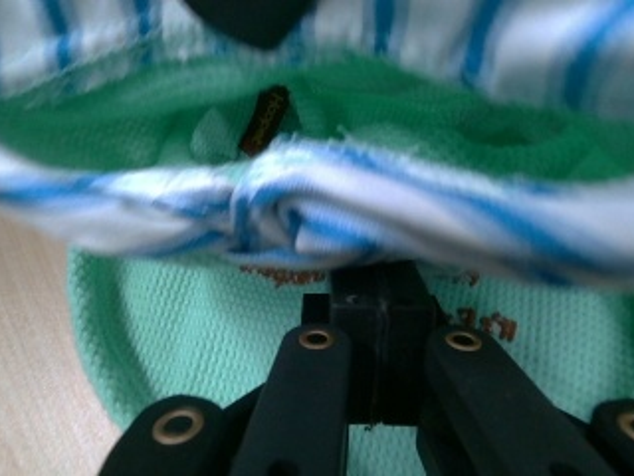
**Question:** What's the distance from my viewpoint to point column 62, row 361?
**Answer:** about 133 mm

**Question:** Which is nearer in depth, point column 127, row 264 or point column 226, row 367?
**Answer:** point column 226, row 367

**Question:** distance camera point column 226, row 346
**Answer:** about 105 mm

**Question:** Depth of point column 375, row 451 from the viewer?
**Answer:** about 92 mm

